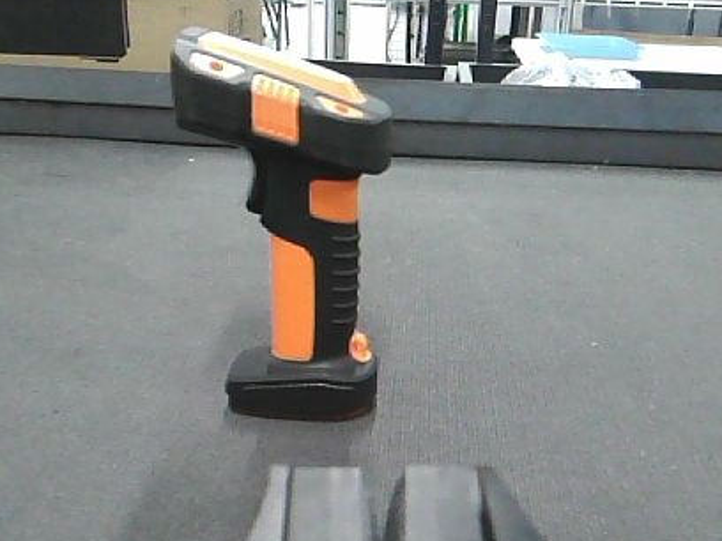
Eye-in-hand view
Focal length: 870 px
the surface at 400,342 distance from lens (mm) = 521
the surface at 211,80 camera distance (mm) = 376
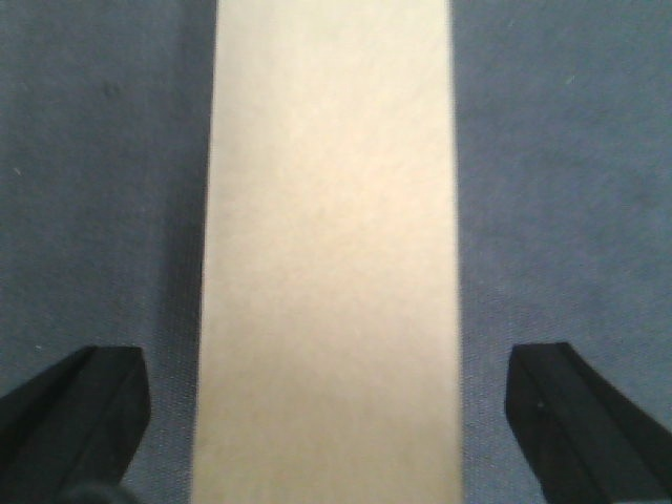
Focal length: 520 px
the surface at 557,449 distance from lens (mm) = 82
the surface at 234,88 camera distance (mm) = 121
